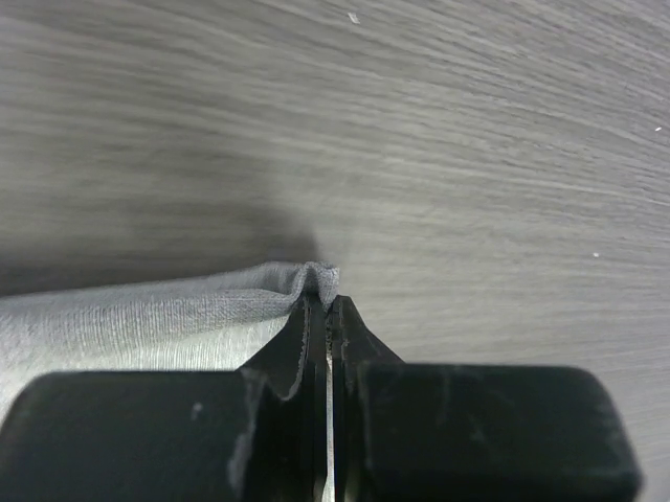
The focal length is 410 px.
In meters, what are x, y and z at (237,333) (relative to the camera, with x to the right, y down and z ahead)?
(-0.035, 0.028, 0.144)

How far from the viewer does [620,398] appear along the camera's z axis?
312 millimetres

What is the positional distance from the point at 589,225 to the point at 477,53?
112mm

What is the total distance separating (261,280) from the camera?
142 mm

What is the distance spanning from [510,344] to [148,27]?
0.702 ft

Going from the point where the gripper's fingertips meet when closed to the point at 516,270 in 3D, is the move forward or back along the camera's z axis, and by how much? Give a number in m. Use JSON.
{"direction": "forward", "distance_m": 0.045}

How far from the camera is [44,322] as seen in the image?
12.0 cm

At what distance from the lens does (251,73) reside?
11.4 cm

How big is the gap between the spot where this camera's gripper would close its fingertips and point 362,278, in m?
0.021

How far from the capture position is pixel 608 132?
17.3cm

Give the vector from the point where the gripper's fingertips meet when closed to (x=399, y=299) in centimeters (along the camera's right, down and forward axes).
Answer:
(3.0, 0.2, 2.7)

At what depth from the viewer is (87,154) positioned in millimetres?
108

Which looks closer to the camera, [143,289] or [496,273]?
[143,289]

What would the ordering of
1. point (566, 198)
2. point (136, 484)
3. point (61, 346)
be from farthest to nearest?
point (566, 198) → point (61, 346) → point (136, 484)

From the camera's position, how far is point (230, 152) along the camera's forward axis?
4.79 inches

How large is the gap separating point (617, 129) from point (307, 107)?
0.455 ft

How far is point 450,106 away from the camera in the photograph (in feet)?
0.460

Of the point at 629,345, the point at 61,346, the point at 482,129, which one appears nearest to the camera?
the point at 61,346

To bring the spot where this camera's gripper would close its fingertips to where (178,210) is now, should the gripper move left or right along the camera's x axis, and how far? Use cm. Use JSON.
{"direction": "left", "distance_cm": 4.4}

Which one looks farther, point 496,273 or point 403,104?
point 496,273

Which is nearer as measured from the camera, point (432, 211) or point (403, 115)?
point (403, 115)

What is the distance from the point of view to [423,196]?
15.4 cm

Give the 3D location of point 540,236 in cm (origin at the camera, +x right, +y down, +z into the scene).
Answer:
(9.5, -0.8, 18.9)

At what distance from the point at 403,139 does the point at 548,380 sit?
11.7cm

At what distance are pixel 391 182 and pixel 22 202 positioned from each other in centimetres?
11.1

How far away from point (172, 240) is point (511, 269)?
149mm

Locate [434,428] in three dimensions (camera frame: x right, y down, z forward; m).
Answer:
(0.008, 0.013, 0.031)
